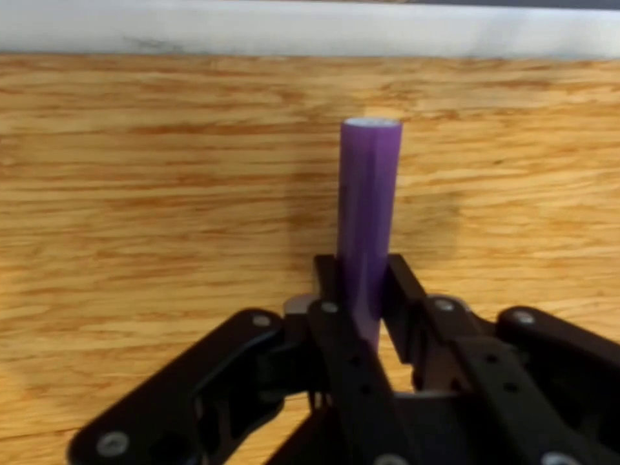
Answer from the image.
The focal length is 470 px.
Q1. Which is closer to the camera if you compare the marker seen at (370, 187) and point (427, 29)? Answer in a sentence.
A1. For the marker seen at (370, 187) versus point (427, 29), closer to the camera is the marker seen at (370, 187).

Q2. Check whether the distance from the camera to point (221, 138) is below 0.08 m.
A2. No.

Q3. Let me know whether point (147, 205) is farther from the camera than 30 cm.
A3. No.

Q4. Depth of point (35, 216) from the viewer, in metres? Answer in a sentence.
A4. Measured from the camera, point (35, 216) is 0.150 m away.

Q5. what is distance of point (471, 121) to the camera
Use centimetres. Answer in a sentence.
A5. The z-distance from the camera to point (471, 121) is 18.4 cm.

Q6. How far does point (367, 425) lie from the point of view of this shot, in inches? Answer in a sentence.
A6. In camera coordinates, point (367, 425) has a depth of 3.1 in.

